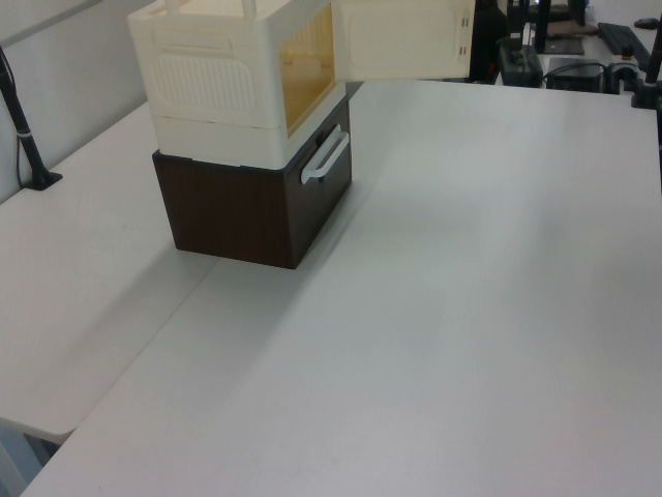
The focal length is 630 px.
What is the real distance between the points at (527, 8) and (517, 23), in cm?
2.7
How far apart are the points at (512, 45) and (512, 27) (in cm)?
3.9
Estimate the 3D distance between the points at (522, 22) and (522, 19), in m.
0.008
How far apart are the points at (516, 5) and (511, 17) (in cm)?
2.5
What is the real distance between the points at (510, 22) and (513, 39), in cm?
4.6
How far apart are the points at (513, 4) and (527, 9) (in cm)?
5.1
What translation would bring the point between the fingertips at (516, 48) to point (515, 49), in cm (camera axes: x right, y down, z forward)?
-0.5, 0.5, -1.0
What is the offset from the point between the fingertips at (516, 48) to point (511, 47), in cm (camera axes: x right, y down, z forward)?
-1.2, 0.1, -1.0
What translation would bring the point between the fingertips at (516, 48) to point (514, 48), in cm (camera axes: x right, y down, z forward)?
-0.8, 0.5, -1.5
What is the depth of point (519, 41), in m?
1.102
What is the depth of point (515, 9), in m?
1.035
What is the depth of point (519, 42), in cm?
110.3
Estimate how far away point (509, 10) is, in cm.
104.0
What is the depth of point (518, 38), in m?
1.100
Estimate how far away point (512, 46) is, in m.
1.110
